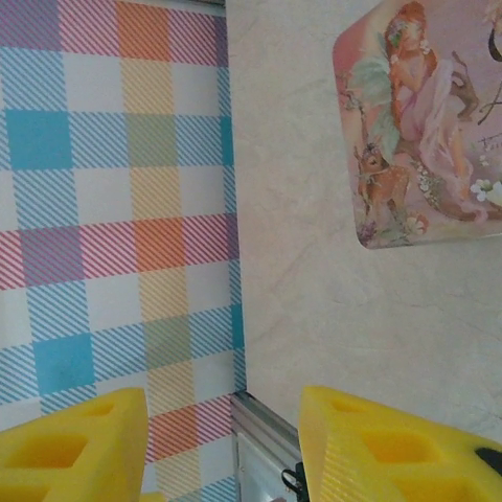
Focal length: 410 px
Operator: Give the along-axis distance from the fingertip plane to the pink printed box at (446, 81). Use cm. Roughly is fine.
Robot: 22
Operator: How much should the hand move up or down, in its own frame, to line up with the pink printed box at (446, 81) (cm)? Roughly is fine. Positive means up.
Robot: 6
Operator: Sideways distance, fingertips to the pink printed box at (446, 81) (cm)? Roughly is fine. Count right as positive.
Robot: 15
